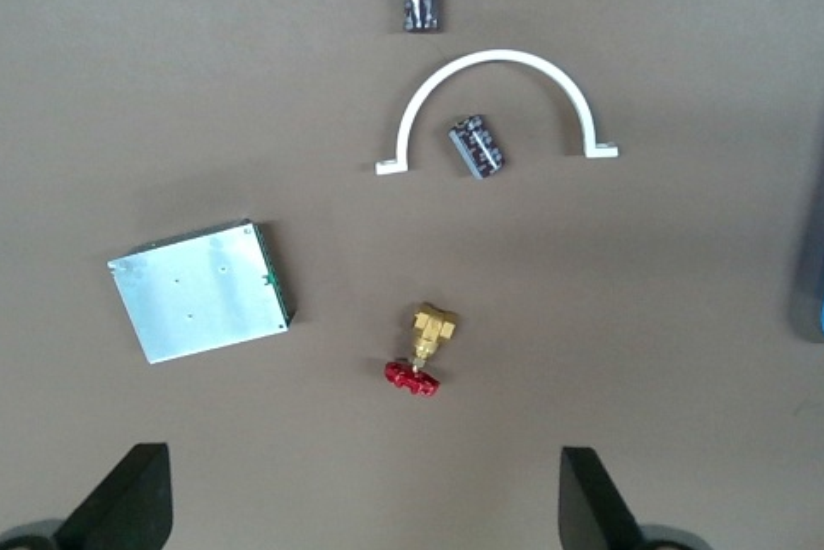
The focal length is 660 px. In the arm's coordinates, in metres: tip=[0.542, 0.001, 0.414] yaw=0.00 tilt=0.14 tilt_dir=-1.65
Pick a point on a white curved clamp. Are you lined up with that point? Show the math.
White curved clamp: pixel (493, 55)
Where the gripper would land: (399, 195)
Gap right in the image ≈ 0.078 m
Gap up in the image ≈ 0.115 m
Image right, in the arm's axes = (cos(yaw), sin(yaw)) = (cos(0.00), sin(0.00)) = (1.000, 0.000)
Image up, in the arm's axes = (-sin(yaw), cos(yaw)) = (0.000, 1.000)
Move = gap right * image right + gap up * image up = 0.078 * (1.000, 0.000) + 0.115 * (0.000, 1.000) = (0.078, 0.115) m
Target = tip + move = (0.542, 0.001) + (0.078, 0.115) = (0.620, 0.116) m
Length of the move = sqrt(0.078^2 + 0.115^2) = 0.139 m
Lined up (within 0.02 m)? 0.139 >= 0.02, so no
